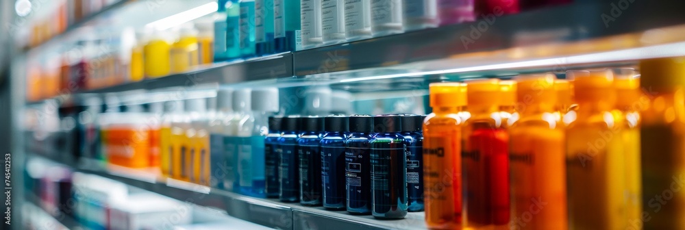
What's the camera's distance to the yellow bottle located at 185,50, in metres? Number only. 1.130
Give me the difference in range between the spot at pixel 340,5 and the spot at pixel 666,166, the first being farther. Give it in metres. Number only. 0.197
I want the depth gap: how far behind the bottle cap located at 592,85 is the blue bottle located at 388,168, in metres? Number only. 0.152
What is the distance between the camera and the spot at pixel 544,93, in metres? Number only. 0.589
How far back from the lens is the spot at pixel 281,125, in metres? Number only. 0.847
